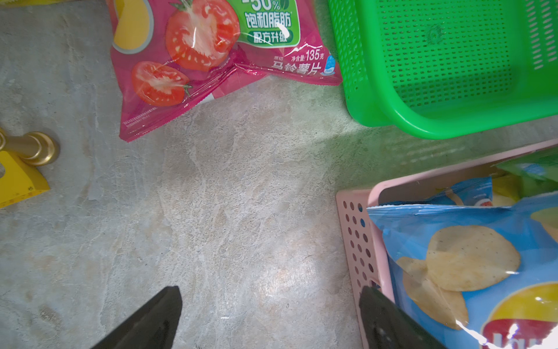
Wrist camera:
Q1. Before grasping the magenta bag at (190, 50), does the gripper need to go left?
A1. yes

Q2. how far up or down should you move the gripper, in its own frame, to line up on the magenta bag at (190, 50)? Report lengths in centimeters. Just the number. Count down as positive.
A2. -10.4

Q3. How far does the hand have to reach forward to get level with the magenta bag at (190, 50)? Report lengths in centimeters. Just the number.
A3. 10.3

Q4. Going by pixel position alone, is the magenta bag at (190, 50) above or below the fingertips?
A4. above

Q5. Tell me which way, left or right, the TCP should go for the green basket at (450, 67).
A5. right

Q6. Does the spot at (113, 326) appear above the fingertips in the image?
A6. no

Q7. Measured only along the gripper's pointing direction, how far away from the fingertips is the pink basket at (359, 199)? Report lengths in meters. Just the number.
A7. 0.098

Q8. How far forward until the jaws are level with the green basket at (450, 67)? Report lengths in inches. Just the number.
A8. 10.3

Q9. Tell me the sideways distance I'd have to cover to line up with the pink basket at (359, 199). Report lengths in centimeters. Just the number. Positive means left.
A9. -8.4

